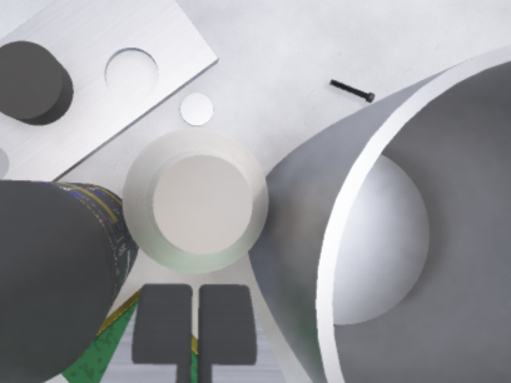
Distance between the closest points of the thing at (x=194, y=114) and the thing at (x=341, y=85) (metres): 0.074
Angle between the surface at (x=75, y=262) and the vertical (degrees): 29
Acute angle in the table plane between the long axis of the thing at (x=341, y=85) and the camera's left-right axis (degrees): 21
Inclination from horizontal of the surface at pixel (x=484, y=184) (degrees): 87
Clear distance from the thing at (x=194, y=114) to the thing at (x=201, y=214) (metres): 0.014
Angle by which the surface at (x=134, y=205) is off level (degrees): 63
